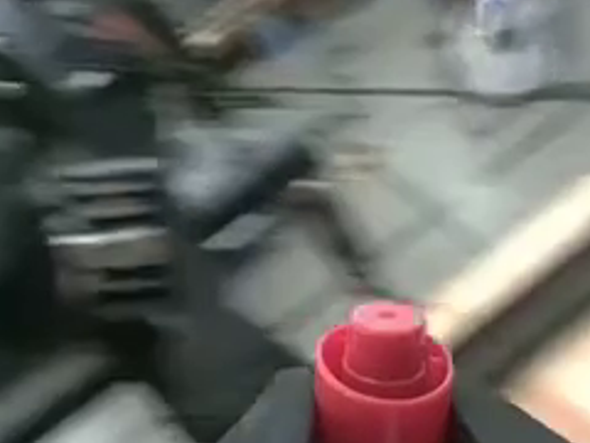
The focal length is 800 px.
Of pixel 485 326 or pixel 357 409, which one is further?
pixel 485 326

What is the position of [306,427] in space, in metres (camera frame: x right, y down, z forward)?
(0.001, 0.023, 0.087)

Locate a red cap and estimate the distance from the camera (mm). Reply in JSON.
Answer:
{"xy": [384, 392], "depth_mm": 90}

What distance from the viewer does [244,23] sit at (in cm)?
431.9

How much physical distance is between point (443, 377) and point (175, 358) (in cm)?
48.7

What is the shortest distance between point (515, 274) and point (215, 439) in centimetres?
31.8

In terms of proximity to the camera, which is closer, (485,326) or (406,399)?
(406,399)

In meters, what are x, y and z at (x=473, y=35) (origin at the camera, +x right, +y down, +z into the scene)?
(0.857, -0.889, 3.886)

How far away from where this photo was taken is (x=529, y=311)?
65.3 centimetres

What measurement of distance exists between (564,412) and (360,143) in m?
3.649

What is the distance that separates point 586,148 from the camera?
2904mm

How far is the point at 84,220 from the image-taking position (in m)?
0.280

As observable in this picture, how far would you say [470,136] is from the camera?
358.2 centimetres

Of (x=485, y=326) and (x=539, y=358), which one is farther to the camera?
(x=485, y=326)

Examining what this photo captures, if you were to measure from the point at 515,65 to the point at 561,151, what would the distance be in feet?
2.703

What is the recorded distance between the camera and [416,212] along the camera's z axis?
321.5cm

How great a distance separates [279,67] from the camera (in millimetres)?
4424

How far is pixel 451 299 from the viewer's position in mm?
753
